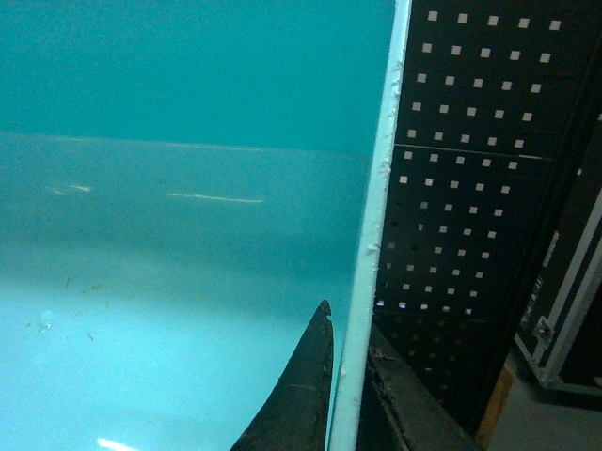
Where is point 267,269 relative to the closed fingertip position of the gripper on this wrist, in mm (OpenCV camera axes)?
(-28, -6, 77)

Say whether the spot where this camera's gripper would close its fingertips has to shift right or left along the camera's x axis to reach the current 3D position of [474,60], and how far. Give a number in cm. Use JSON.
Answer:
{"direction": "right", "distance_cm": 21.5}

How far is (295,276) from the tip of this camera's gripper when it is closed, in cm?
7.6

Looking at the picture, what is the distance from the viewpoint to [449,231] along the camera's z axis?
2.009ft

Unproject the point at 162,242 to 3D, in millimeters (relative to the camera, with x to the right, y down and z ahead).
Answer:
(-73, 5, 188)

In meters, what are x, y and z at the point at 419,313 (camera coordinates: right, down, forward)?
(0.203, 0.146, 0.685)

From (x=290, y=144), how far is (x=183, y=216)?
0.214 ft

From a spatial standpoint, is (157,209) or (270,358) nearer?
(270,358)

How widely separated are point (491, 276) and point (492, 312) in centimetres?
7.6

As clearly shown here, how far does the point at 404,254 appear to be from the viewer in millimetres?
637

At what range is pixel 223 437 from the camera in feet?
0.493

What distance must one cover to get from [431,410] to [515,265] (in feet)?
2.102

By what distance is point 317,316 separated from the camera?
94 millimetres

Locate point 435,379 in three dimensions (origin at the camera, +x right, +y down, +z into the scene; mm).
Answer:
(255, 290, 744)

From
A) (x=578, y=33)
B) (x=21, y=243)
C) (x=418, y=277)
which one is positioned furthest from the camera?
(x=418, y=277)

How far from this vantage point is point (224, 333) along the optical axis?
0.168 meters

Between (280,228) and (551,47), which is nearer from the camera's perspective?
(280,228)

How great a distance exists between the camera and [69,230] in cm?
19.4

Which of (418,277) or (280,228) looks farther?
(418,277)

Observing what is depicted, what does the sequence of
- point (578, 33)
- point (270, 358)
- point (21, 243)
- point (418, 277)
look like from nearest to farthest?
1. point (270, 358)
2. point (21, 243)
3. point (578, 33)
4. point (418, 277)

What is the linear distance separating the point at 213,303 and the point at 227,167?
0.231 feet

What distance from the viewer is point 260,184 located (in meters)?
0.192

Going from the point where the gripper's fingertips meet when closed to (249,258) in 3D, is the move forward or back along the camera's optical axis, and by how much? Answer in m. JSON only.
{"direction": "forward", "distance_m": 0.080}

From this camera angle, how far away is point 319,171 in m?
0.189

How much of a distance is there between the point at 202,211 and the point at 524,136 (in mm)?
523

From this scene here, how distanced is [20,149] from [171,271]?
116mm

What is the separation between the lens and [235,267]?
0.180 metres
